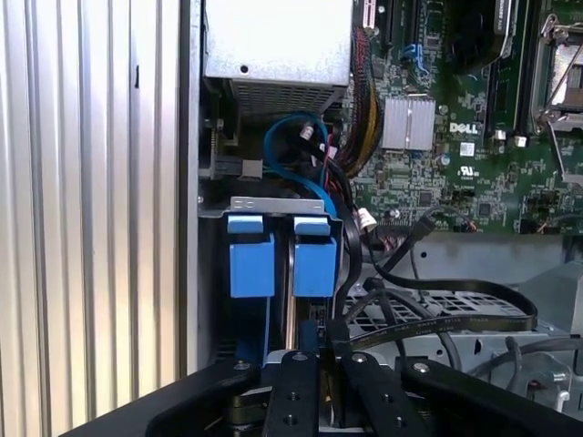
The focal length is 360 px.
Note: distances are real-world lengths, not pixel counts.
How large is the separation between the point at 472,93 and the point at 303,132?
176 millimetres

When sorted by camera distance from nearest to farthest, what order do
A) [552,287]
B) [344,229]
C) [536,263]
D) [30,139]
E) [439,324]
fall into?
[439,324] < [344,229] < [552,287] < [30,139] < [536,263]

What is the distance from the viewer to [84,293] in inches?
12.39

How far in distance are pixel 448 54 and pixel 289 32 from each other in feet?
0.685

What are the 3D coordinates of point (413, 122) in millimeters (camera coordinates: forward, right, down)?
(297, 100, -83)

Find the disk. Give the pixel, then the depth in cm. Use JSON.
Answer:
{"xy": [252, 270], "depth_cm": 17.0}

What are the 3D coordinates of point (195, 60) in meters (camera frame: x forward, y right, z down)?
(0.144, -0.039, -0.065)

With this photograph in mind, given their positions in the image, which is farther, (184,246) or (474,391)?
(184,246)

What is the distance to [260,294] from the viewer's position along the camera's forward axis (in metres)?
0.172

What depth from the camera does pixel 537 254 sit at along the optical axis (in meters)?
0.350

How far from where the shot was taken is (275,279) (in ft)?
0.601

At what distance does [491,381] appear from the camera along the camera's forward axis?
9.91 inches

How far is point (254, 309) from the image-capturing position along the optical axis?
0.305m

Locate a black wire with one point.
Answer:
[437,314]

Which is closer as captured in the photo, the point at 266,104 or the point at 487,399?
the point at 487,399

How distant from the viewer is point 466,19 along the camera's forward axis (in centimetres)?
26.2

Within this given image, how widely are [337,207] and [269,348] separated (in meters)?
0.095

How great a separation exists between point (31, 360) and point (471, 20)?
452 mm

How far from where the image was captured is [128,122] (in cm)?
30.4
